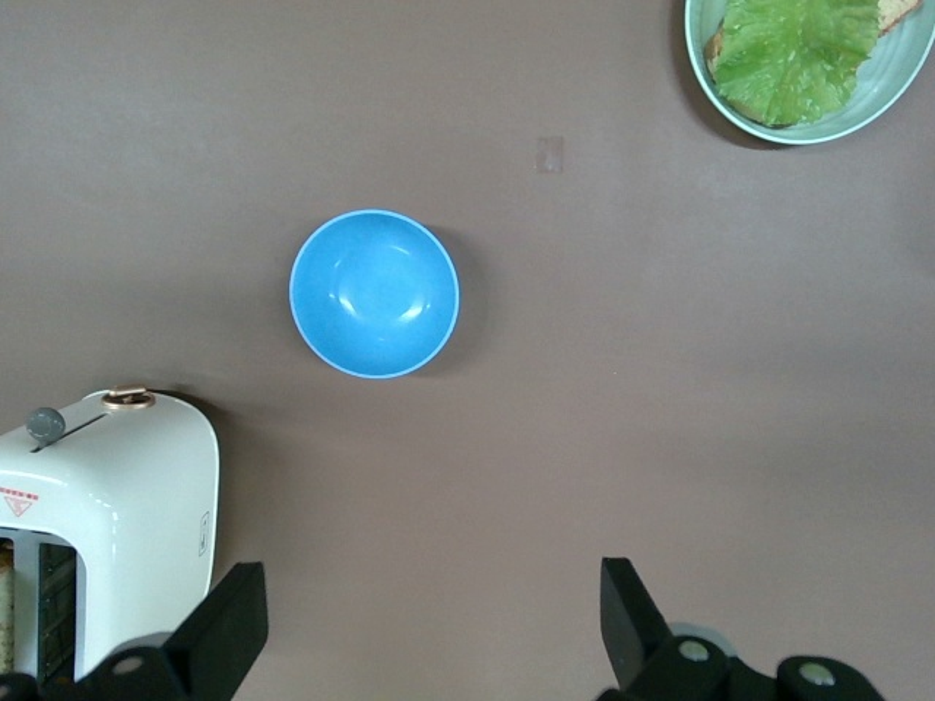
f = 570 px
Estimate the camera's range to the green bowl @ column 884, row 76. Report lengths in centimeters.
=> approximately 46.0 centimeters
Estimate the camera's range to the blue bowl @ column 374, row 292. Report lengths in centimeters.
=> approximately 49.6 centimeters
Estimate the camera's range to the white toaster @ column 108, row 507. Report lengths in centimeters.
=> approximately 37.9 centimeters
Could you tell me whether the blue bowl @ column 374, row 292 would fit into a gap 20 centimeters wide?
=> yes
